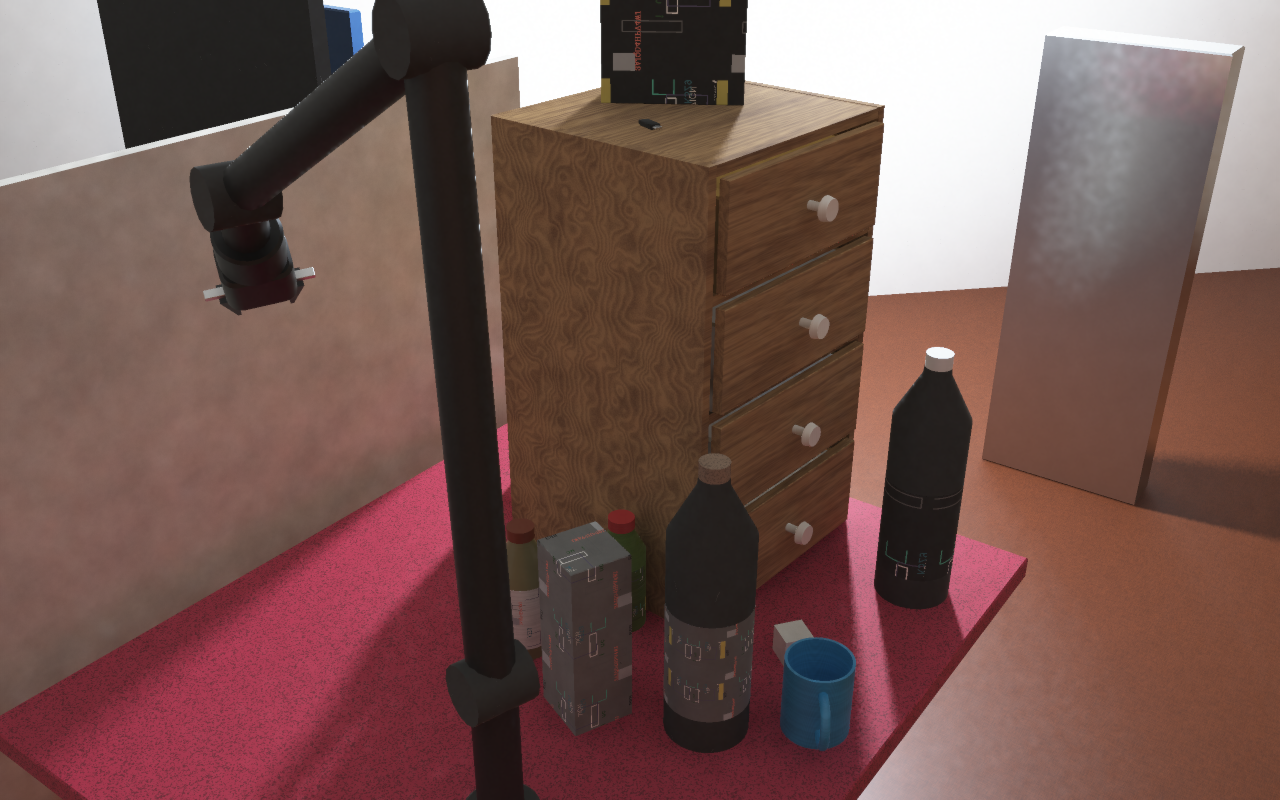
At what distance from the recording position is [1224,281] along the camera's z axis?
4398 mm

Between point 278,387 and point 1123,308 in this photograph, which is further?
point 1123,308

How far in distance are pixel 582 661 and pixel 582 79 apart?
2842 millimetres

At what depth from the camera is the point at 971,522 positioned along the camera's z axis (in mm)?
2974

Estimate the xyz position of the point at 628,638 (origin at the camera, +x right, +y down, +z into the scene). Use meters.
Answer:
(-0.012, 0.239, 1.221)

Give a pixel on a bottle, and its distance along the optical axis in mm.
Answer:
(923, 487), 1355 mm

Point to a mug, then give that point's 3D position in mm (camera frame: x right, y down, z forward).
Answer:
[815,701], at (172, 296, 1195)

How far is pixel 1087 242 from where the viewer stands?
2.86m

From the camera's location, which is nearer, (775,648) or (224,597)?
(775,648)

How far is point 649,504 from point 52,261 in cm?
67.0

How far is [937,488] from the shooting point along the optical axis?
53.29 inches

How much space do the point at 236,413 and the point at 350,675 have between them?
370mm

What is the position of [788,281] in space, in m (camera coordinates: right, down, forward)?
(0.157, -0.125, 1.285)

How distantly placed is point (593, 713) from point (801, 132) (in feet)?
2.07

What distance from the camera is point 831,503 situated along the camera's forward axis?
1526 mm

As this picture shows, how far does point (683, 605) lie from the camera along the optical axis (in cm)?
114.7

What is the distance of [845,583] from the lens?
1474 millimetres

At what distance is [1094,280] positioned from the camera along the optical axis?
288.7cm

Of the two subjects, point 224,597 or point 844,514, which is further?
point 844,514
